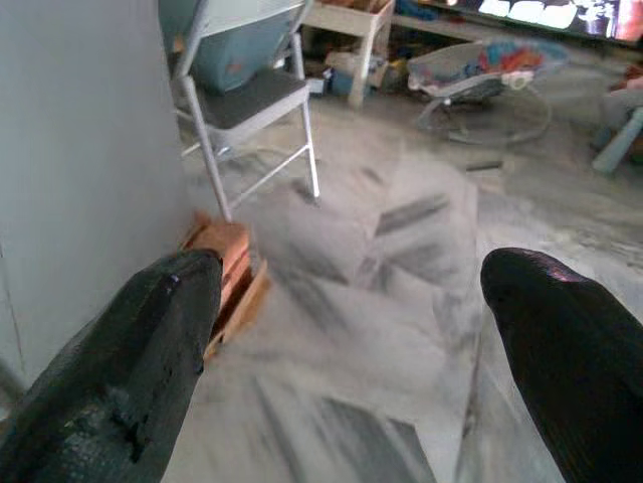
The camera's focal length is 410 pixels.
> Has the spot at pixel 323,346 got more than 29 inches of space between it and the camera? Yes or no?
yes
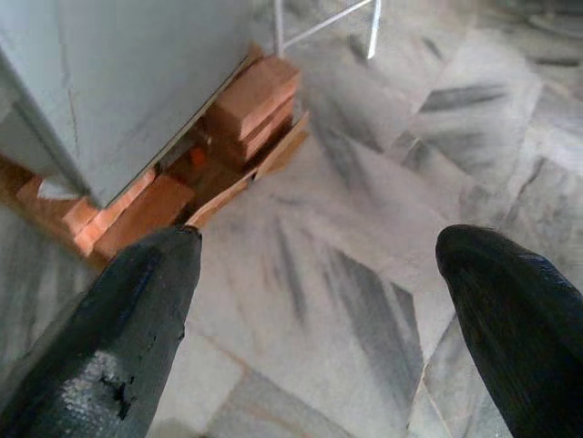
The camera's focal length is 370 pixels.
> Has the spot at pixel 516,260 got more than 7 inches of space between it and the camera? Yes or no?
no
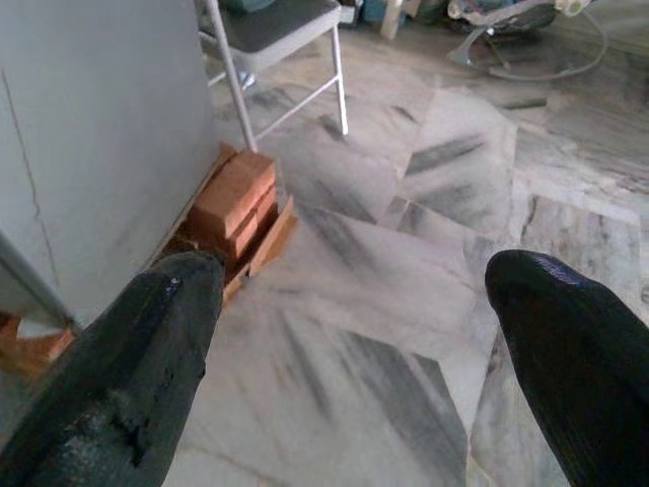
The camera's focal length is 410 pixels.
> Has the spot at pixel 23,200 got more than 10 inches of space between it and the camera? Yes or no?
yes
